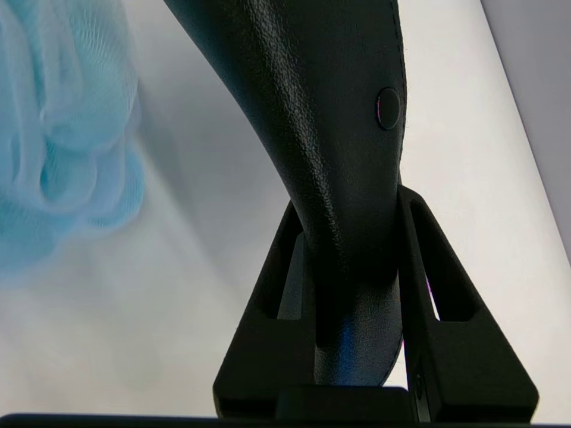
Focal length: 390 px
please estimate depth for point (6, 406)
0.24 meters
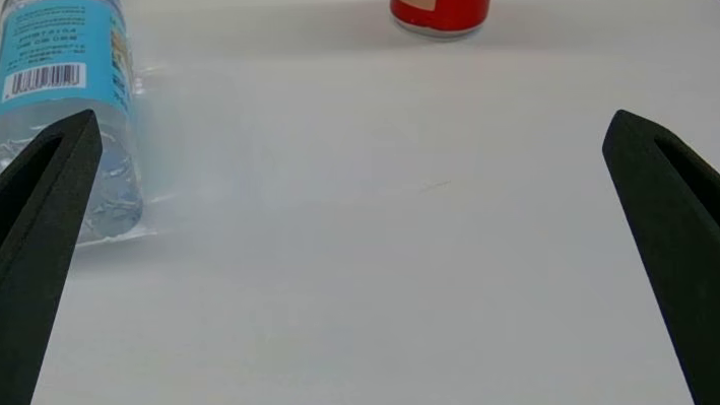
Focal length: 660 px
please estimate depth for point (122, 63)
0.31 meters
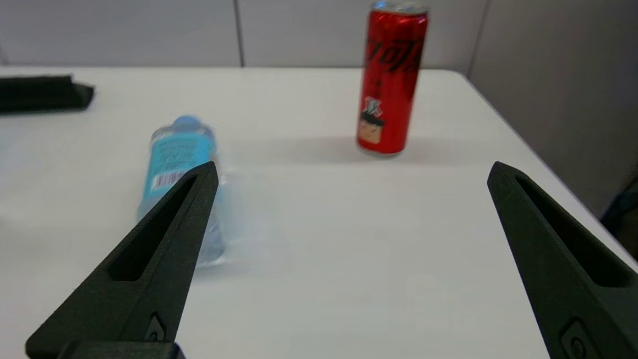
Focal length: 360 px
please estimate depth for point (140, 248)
0.09 meters
